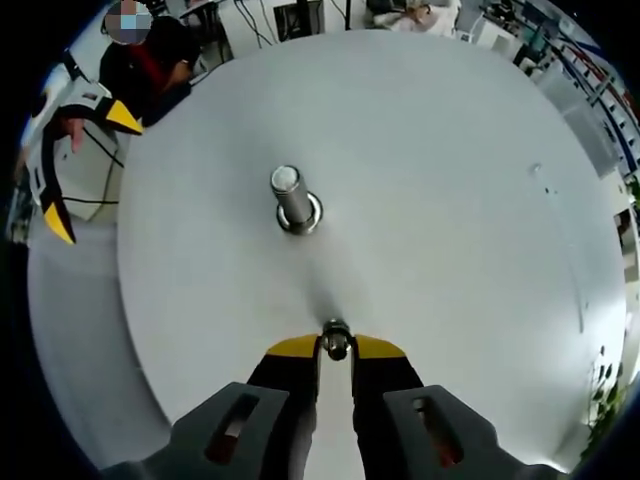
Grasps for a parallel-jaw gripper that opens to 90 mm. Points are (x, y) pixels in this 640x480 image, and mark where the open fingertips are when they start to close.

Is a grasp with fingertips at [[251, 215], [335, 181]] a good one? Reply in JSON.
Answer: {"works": true}

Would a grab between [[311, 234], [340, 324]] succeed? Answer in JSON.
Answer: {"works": false, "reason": "misses"}

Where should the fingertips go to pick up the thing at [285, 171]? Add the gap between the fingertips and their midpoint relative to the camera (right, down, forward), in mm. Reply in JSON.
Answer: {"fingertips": [[266, 215], [323, 191]], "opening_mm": 41, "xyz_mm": [-21, -28, 138]}

